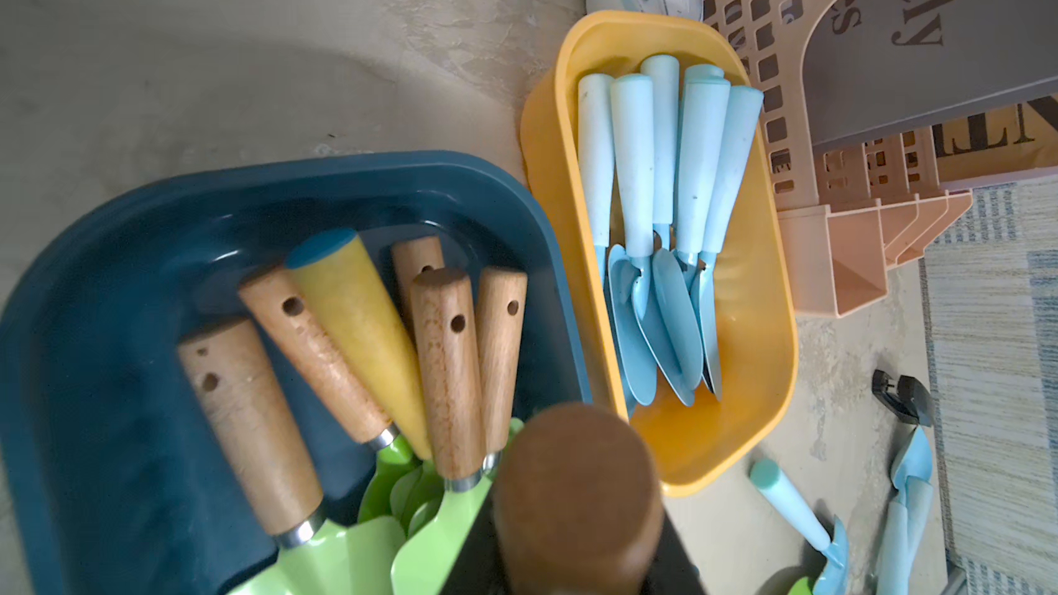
**Is the part of the yellow box seen at (698, 438) lost if only the right half of the frame is kept?**
No.

**If the robot clears objects from left to right in the image, which does it pick first, the handle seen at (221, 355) or the pale blue plastic toy shovel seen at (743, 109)?**
The handle.

**Of the right or left border of the picture, which does the pale blue plastic toy shovel sit nearer to?**
Right.

**If a scanner read this picture from top to bottom, which of the pale blue plastic toy shovel or the handle would get scanned last?**
The handle.

**Suppose the wrist-camera picture is spun 180 degrees. Of the pale blue plastic toy shovel or the handle, which ends up closer to the image's top?**
The handle.

**If the camera's view of one object were obstructed by the other after lining them up, which would be doing the obstructing, the pale blue plastic toy shovel or the handle?**
The handle.

